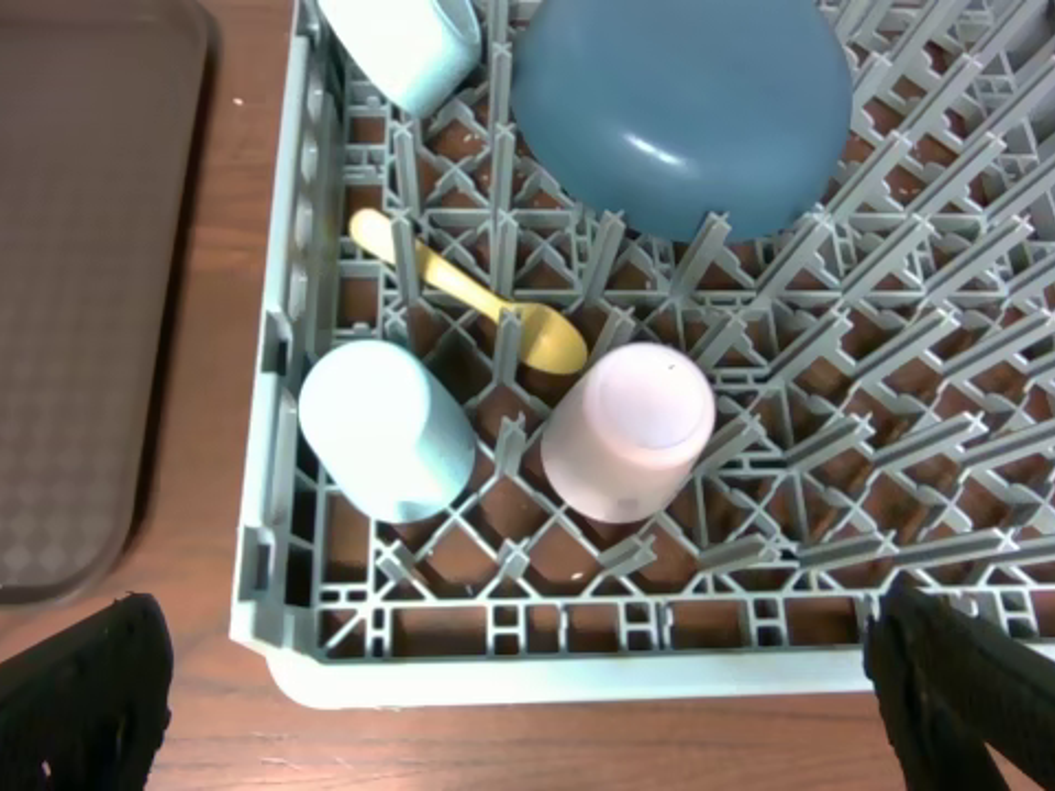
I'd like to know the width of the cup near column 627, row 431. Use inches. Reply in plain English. Maybe 2.3 in.
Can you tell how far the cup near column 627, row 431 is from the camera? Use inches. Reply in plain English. Looks like 11.5 in.
